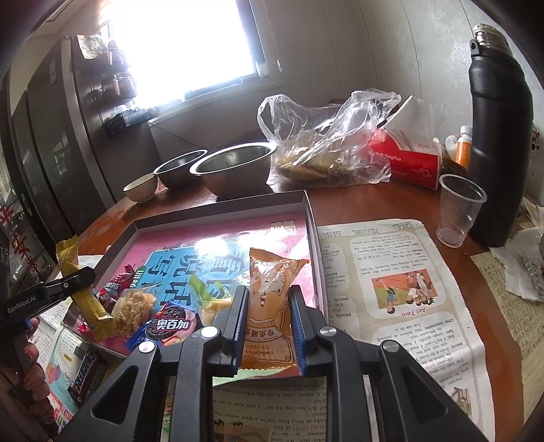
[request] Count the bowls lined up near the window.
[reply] There are three bowls near the window.
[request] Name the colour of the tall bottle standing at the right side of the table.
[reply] Black
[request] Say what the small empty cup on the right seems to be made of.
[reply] It seems to be made of clear plastic.
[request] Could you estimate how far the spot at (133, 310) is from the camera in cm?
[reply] 16.1 centimeters
